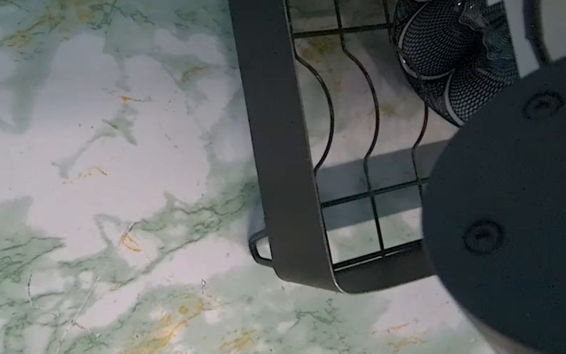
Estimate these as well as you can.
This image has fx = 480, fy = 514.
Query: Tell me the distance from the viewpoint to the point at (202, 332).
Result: approx. 26.3 centimetres
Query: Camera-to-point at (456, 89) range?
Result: approx. 31.8 centimetres
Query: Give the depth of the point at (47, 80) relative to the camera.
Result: approx. 22.8 centimetres
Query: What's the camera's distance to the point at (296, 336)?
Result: approx. 29.4 centimetres
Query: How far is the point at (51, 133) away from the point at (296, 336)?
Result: approx. 17.8 centimetres
